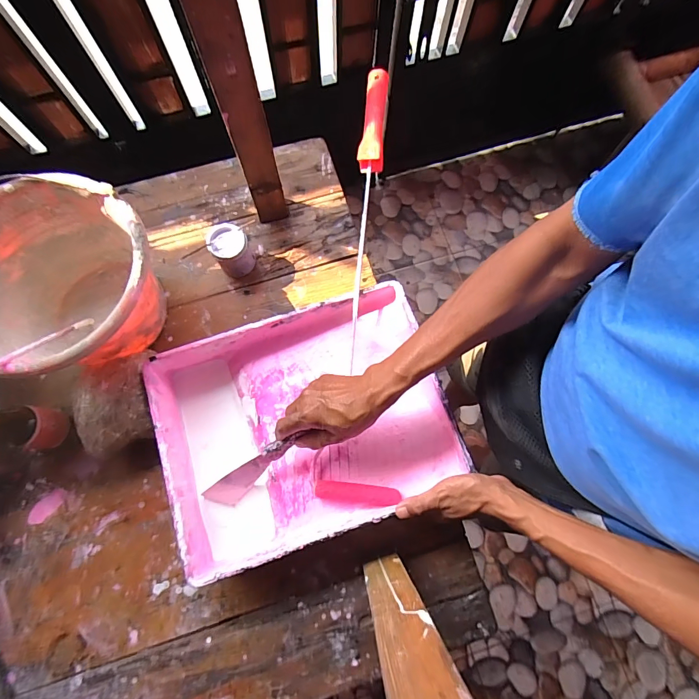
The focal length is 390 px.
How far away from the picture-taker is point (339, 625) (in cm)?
49.7

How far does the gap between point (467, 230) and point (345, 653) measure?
1.389 m

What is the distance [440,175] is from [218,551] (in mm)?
1514

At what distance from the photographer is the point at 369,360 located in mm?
530

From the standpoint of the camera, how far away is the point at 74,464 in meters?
0.539

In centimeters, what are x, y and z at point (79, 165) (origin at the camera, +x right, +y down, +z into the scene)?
(-73.5, -50.2, 105.6)

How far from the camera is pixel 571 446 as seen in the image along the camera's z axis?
1.127 ft

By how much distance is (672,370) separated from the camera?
26.4 cm

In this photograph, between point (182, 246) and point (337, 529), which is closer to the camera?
point (337, 529)

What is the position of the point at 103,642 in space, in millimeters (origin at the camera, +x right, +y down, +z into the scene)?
(-312, 371, 493)

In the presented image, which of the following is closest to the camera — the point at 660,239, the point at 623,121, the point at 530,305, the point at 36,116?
the point at 660,239

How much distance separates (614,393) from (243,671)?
0.534 m

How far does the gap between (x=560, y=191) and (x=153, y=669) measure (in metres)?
1.838

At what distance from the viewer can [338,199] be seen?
654 mm

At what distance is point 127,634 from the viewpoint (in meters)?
0.495

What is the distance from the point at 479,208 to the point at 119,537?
1520 millimetres

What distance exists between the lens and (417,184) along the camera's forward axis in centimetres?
152.4

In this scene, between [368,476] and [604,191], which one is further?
[368,476]

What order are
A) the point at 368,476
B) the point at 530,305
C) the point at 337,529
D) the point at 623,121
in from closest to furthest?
the point at 530,305, the point at 337,529, the point at 368,476, the point at 623,121

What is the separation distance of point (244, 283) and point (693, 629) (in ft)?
2.015

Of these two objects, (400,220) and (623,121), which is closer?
(400,220)

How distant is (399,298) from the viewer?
526 millimetres

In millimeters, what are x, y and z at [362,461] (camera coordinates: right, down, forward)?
(17, 145, 501)
